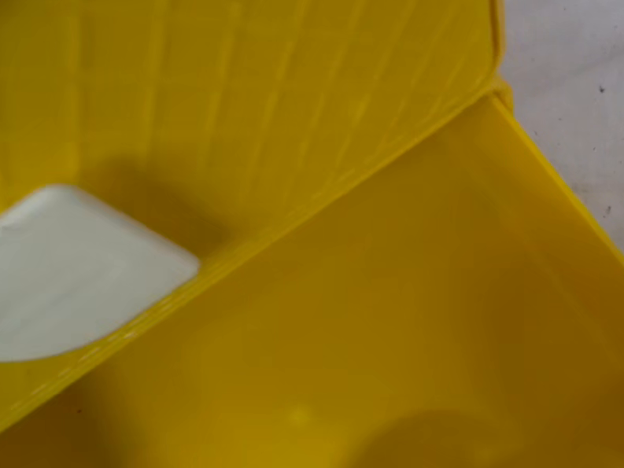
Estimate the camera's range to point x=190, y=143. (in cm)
9.7 centimeters, roughly.
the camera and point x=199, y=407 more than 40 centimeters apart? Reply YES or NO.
NO
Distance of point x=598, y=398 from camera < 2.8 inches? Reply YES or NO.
NO
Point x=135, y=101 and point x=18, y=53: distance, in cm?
1.5 centimeters or so.
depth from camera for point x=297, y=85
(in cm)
The depth is 9.7 centimeters.
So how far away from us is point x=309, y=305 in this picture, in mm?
It's roughly 197 millimeters from the lens.
